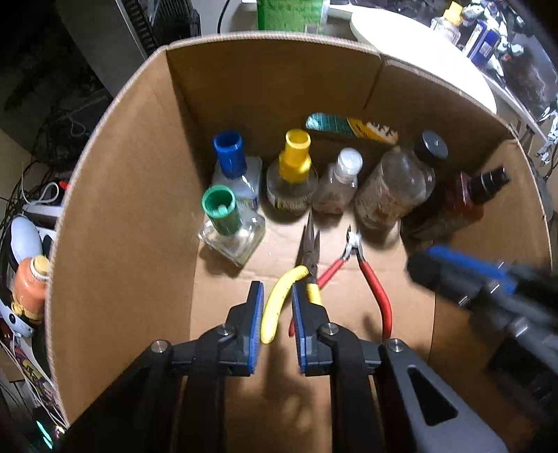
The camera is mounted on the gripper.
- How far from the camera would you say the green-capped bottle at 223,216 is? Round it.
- Somewhere near 15 centimetres.
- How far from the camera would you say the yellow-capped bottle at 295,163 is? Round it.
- Somewhere near 16 centimetres.
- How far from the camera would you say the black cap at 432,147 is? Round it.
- Somewhere near 12 centimetres.
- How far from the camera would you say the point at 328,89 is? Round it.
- Somewhere near 13 centimetres.
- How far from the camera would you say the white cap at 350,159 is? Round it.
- Somewhere near 16 centimetres.
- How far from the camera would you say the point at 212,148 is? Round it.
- Somewhere near 21 centimetres.
